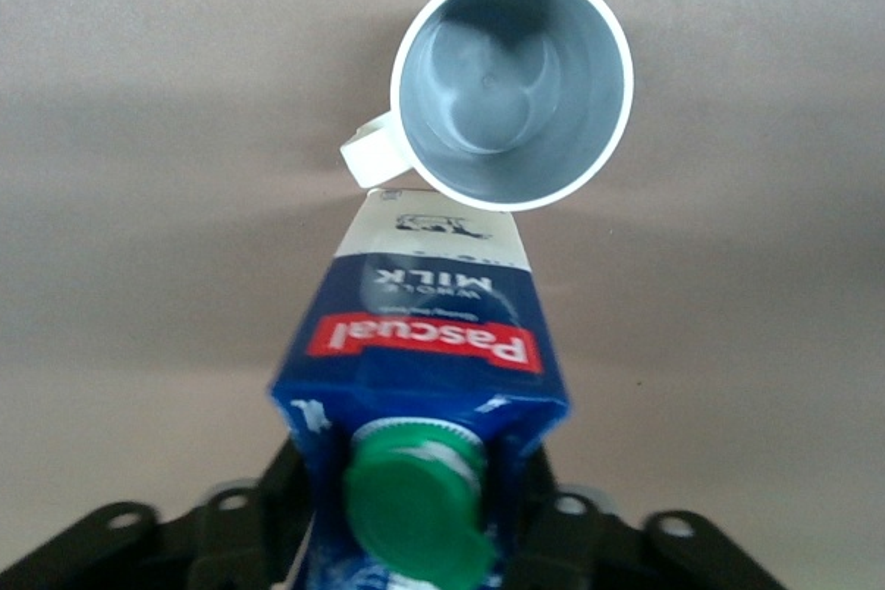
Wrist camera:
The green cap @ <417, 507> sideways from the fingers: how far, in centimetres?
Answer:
I need to move sideways to line up with the green cap @ <417, 507>, and the move is 0.3 cm to the right.
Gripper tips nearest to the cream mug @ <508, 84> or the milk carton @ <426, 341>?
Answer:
The jaws are nearer to one of the cream mug @ <508, 84> and the milk carton @ <426, 341>, namely the milk carton.
